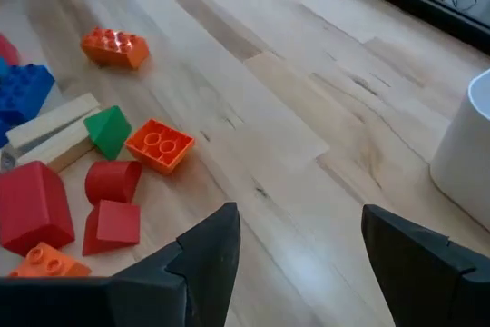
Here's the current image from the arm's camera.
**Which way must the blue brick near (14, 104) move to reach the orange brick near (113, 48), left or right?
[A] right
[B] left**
[A]

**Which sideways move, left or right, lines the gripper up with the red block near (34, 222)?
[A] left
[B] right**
[A]

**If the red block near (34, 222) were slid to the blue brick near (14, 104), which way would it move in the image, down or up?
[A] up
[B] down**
[A]

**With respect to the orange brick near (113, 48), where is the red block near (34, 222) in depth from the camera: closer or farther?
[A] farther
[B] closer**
[B]

